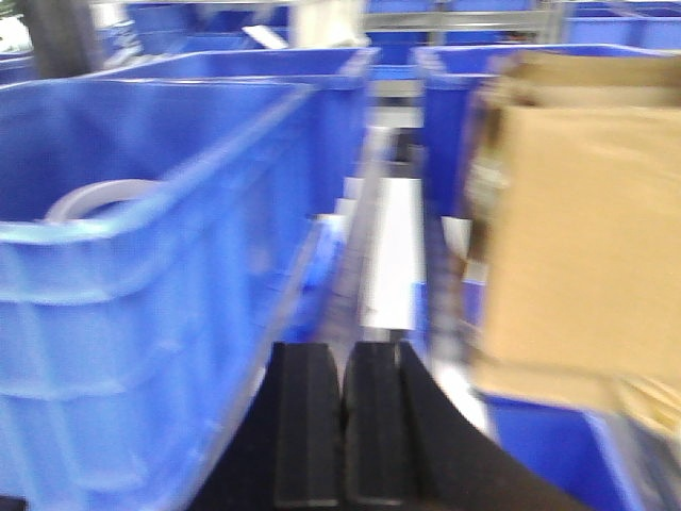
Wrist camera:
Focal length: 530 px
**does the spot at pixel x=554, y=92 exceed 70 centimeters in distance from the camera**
nope

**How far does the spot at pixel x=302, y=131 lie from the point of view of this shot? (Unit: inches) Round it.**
21 inches

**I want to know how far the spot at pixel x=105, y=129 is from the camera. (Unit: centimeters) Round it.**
62 centimeters

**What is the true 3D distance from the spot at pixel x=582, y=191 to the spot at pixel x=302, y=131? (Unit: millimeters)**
306 millimeters

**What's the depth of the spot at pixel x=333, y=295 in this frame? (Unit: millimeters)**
435 millimeters

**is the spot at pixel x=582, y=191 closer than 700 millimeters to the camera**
yep

